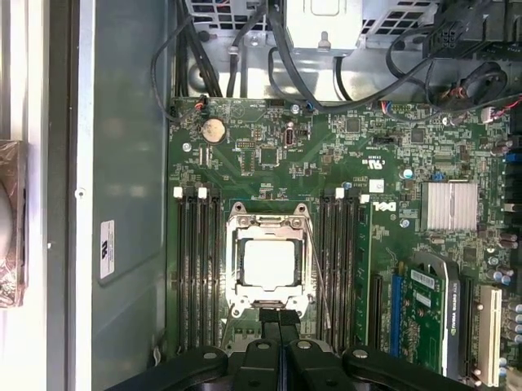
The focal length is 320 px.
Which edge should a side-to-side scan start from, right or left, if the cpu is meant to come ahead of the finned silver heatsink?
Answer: Left.
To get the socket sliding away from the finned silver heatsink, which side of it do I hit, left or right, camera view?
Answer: Right.
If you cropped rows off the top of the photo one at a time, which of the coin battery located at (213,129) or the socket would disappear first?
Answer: The coin battery.
